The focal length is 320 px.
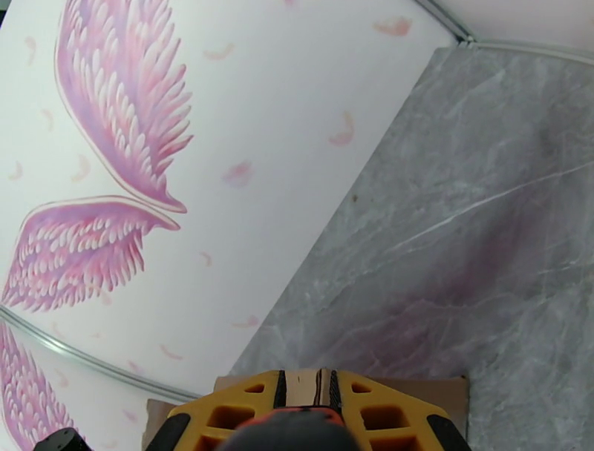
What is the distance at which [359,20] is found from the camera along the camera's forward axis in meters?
0.46

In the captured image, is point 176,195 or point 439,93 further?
point 176,195

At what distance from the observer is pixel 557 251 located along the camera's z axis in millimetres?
200

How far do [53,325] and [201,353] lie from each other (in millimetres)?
500

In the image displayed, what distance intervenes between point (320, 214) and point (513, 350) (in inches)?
18.20

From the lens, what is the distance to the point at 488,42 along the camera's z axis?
0.39 meters

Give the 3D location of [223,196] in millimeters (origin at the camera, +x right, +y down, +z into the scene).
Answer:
(-154, -57, 579)

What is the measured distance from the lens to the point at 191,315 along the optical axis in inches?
27.68

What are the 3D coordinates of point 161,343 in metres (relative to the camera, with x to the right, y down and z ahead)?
(-0.389, 0.314, 0.736)

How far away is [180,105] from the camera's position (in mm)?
489

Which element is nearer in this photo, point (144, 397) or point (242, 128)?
point (242, 128)

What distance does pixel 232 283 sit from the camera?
26.45 inches

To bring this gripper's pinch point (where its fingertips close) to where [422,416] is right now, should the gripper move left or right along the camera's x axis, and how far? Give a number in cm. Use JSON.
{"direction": "right", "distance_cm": 2.5}

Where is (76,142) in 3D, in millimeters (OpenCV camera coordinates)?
(-457, -167, 476)

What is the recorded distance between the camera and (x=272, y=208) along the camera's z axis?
60.4 cm

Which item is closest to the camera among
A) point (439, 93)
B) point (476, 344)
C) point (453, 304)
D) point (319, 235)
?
point (476, 344)

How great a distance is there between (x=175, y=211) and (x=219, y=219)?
9.1 cm

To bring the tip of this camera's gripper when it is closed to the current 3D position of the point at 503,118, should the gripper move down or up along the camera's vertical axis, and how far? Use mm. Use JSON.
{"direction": "up", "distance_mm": 180}

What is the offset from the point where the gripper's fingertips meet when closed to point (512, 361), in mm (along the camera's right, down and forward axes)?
(173, 65, 110)

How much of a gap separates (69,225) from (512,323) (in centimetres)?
79.3

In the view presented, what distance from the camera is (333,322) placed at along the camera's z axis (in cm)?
47.5

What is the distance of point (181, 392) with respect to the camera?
83.7 cm

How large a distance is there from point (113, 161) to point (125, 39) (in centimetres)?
23.9

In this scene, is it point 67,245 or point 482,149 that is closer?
point 482,149

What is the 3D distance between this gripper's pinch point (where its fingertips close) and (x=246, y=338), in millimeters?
725

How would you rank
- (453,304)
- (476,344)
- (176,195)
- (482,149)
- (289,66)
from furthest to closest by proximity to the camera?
(176,195), (289,66), (482,149), (453,304), (476,344)

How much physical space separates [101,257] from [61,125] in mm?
311
